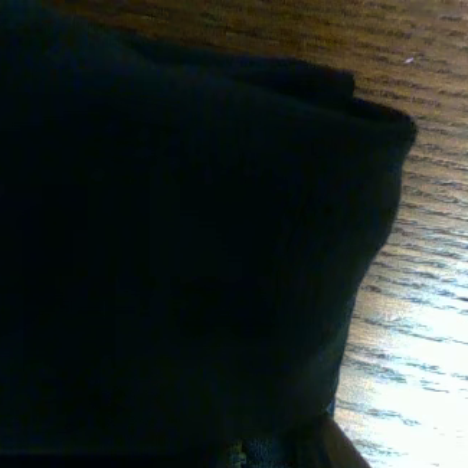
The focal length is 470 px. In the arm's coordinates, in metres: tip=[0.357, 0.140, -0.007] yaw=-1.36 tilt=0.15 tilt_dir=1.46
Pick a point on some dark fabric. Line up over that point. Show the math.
Dark fabric: pixel (104, 196)
Where the gripper would land: (267, 429)
Offset right in the picture ≈ -0.028 m
Offset up in the picture ≈ 0.048 m
Picture right, in the arm's axes = (cos(yaw), sin(yaw)) = (cos(-1.36), sin(-1.36)) = (0.209, -0.978)
Picture up, in the arm's axes = (-sin(yaw), cos(yaw)) = (0.978, 0.209)
Move = offset right * picture right + offset up * picture up = -0.028 * (0.209, -0.978) + 0.048 * (0.978, 0.209) = (0.041, 0.037) m
Goal = tip + move = (0.357, 0.140) + (0.041, 0.037) = (0.398, 0.177) m
Length of the move = sqrt(0.041^2 + 0.037^2) = 0.055 m
Lined up to begin with (within 0.02 m)? 0.055 >= 0.02, so no
